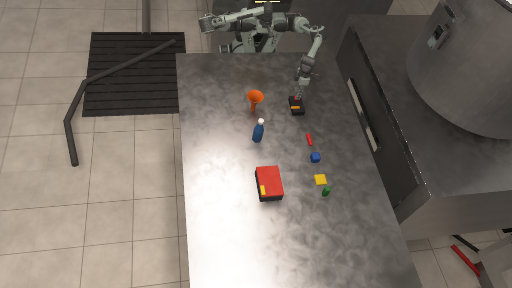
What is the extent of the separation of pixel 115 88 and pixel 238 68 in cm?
141.3

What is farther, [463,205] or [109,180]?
[109,180]

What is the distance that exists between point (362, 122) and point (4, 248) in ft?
8.097

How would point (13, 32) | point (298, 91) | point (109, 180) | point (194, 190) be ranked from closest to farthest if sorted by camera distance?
point (194, 190)
point (298, 91)
point (109, 180)
point (13, 32)

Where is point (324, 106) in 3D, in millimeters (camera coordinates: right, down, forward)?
(394, -216, 2152)

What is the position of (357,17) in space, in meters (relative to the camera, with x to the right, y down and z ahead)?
(0.748, -0.933, 2.756)

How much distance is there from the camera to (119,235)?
248.0 cm

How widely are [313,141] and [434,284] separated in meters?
1.471

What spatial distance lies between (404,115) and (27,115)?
274.7cm

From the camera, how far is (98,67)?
324.7cm

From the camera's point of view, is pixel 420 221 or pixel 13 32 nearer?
pixel 420 221

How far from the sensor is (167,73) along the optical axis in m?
3.315

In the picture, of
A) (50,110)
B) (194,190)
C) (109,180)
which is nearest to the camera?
(194,190)

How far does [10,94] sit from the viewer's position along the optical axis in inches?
117.57

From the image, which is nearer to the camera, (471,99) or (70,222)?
(471,99)

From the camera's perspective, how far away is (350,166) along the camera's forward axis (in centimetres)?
194.3

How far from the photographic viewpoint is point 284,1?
2.158 meters

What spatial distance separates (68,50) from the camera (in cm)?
333.0

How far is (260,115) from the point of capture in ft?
6.731

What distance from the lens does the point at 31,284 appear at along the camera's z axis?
2.247m

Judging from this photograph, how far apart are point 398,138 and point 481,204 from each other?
0.620 meters

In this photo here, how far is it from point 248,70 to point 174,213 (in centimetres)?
113.2

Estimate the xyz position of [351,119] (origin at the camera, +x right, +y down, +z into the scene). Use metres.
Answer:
(0.543, -0.139, 2.124)
